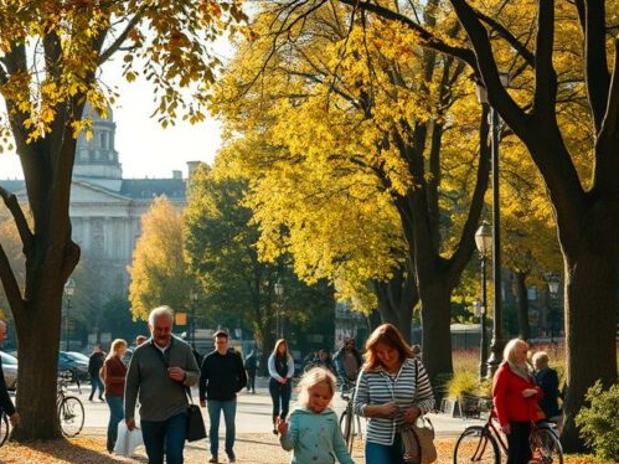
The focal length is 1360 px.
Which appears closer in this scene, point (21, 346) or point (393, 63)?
point (21, 346)

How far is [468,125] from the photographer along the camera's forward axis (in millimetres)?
31576

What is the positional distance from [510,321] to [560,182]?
183 ft

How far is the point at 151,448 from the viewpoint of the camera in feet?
39.7

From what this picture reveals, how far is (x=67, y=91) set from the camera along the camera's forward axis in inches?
543

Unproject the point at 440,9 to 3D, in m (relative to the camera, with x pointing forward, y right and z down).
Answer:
(30.61, 2.95, -4.99)

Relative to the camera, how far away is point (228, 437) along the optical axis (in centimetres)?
1912

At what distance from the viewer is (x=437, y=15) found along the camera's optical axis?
101 feet

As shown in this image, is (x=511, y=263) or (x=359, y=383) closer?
(x=359, y=383)

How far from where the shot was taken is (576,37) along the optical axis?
95.1 ft

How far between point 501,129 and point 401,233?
7.45m

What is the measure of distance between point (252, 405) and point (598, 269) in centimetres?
2629

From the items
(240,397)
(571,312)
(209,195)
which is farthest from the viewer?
(209,195)

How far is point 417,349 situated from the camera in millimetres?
35012

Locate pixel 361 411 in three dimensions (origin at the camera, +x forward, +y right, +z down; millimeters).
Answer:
(9372, 359, 1235)

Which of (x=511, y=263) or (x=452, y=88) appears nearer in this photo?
(x=452, y=88)

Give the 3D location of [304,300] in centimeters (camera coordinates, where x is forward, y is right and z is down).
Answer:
(7243, -26, 366)

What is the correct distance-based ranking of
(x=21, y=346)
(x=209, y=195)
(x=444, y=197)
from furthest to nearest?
1. (x=209, y=195)
2. (x=444, y=197)
3. (x=21, y=346)

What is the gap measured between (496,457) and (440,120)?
15068 millimetres

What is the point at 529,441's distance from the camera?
45.4ft

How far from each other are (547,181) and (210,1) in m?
6.70

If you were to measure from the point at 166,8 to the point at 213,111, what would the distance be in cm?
554

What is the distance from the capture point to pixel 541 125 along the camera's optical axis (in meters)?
18.0
